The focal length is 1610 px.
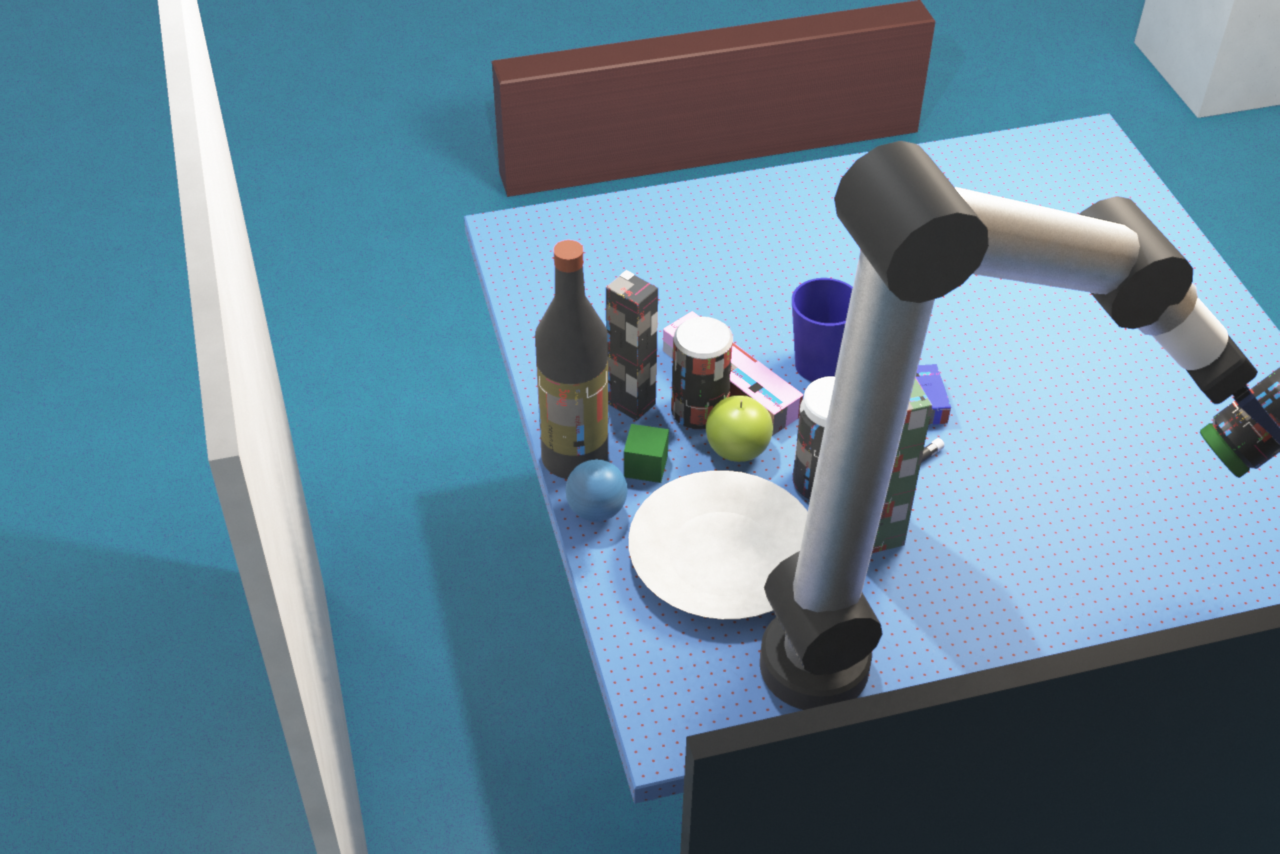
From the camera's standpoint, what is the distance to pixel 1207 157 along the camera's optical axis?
11.091 feet

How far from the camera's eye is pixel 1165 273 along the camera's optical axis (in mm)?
1436

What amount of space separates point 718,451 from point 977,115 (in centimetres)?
193.5

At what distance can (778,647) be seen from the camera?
159.6 cm

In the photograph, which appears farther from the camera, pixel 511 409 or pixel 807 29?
pixel 807 29

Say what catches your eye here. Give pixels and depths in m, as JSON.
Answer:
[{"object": "jar", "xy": [1244, 432], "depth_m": 1.573}, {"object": "cup", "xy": [816, 336], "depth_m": 1.836}]

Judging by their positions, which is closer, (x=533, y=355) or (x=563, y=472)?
(x=563, y=472)

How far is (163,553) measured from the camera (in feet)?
8.626

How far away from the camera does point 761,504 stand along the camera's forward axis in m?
1.755

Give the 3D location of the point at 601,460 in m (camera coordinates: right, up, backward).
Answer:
(-0.041, -0.036, -1.733)

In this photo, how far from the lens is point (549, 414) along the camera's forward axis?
1.730m

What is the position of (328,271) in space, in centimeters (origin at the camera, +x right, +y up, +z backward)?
(-60.0, 30.0, -311.1)

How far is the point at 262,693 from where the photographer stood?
2.444m

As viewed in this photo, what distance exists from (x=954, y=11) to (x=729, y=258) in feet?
6.439

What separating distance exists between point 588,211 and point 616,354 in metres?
0.375

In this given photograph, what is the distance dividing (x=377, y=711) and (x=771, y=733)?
138.1cm

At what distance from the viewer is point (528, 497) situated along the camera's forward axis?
2.718 meters

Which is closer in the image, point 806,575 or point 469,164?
point 806,575
